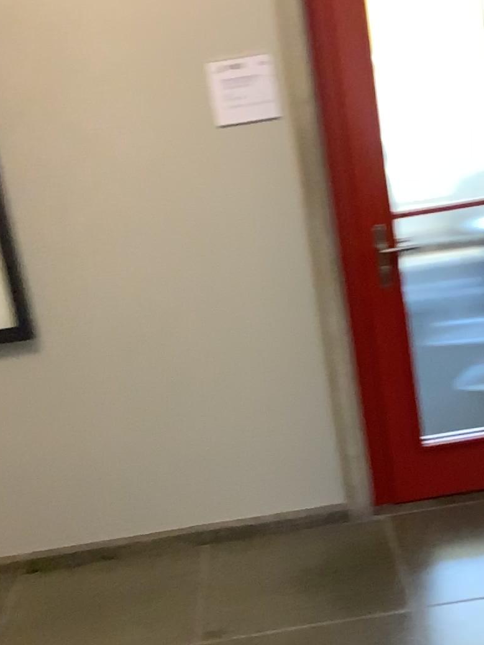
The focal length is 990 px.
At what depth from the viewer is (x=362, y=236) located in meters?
3.49

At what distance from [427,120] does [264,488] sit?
1453 mm

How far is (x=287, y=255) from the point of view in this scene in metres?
3.48

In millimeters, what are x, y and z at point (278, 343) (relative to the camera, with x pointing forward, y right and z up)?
(3543, 131, -77)

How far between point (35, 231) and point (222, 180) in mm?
664

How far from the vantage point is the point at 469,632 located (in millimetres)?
2795

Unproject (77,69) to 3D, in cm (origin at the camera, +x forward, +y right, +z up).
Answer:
(335, -54, 84)

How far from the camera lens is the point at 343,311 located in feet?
11.6

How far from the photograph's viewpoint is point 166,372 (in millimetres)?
3562

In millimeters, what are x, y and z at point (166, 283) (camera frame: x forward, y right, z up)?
(3500, -263, 136)

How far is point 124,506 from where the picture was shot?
367 cm

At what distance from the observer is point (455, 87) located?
338cm

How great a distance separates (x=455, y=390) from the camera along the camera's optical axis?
142 inches

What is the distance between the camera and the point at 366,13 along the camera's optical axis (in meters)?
3.33
